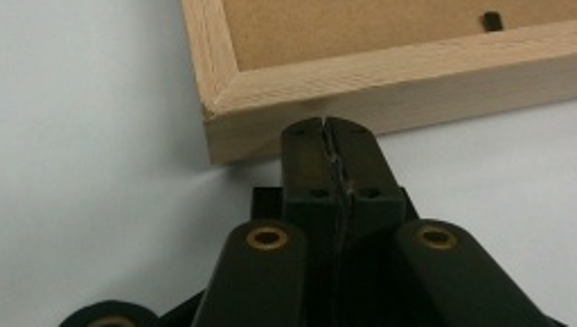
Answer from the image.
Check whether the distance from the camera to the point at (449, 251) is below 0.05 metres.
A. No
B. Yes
A.

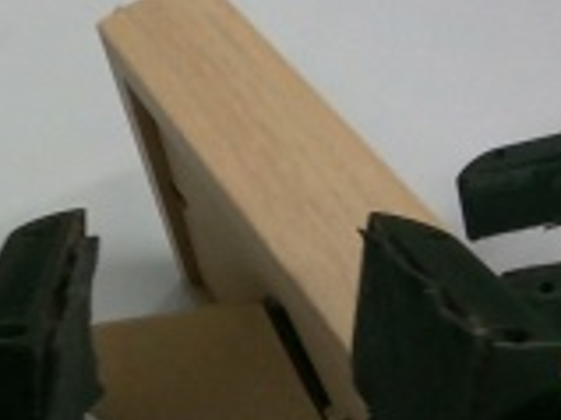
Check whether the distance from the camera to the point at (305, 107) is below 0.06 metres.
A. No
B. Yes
A.

